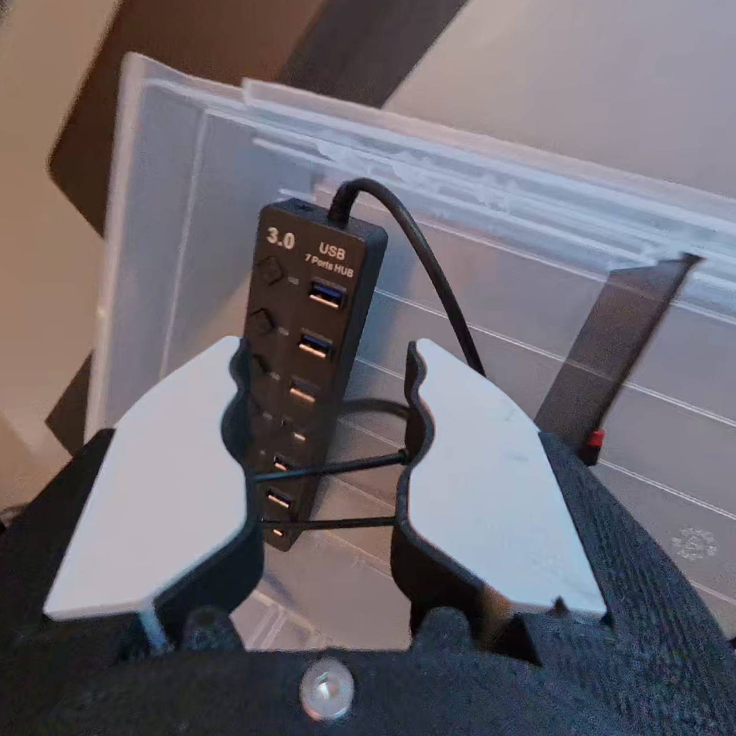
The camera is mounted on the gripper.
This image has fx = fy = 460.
### is the spot at pixel x=204, y=8 more distant from the lens than the spot at pixel x=527, y=518
yep

### 60 centimeters: is the spot at pixel x=23, y=331 farther than that from the camera?
nope

### Taking 9 centimeters as the threshold, is the spot at pixel x=440, y=329 beyond it from the camera?
yep

### Find the depth of the spot at pixel x=597, y=165. Use centimetres. Digits only.
17.9

### Camera-to-spot at pixel x=167, y=301 range? Use centimetres. Digits only.
16.2

### How far is the spot at pixel x=514, y=474 from me, looking through this camera? Use centimetres. Digits only.
8.5

